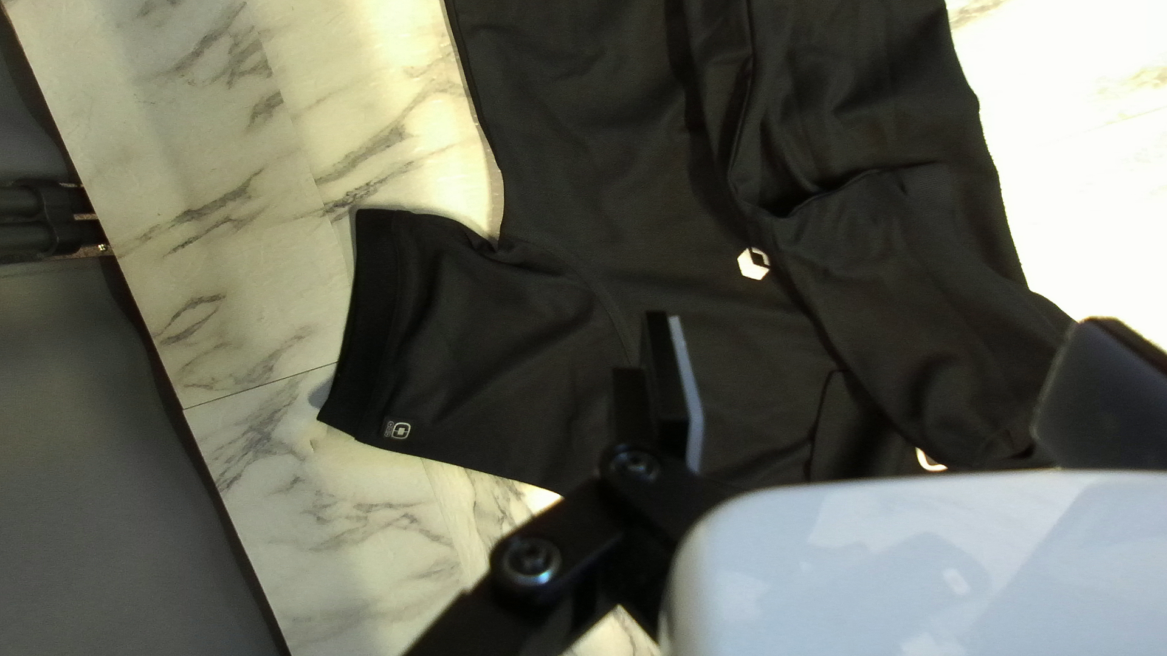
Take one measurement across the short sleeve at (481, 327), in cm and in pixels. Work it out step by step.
Physical size: about 15.3 cm
Opposite edges: (447, 462), (501, 248)
Size in pixels = sqrt((501 - 447)^2 + (462 - 248)^2) = 221 px
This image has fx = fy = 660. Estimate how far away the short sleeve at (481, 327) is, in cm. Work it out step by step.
Depth = focal length * physical size / size in pixels = 660 * 15.3 / 221 = 45.7 cm
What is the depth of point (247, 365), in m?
0.461
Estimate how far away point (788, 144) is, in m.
0.401
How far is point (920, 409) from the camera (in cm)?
41.5
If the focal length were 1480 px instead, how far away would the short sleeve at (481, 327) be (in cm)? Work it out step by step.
Depth = focal length * physical size / size in pixels = 1480 * 15.3 / 221 = 102.5 cm
